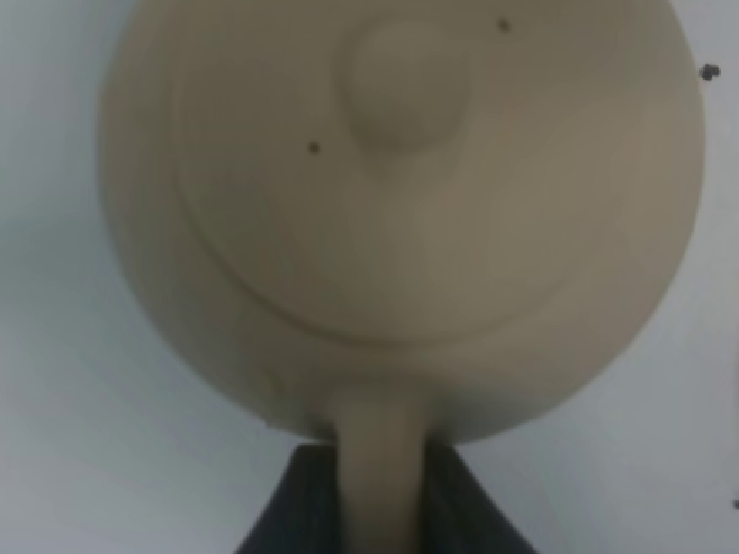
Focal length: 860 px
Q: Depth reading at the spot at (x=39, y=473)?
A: Close to 28.3 centimetres.
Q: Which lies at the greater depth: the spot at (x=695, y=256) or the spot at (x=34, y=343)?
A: The spot at (x=34, y=343) is further away.
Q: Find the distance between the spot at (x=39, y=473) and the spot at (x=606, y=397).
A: Around 18.0 centimetres, point to point.
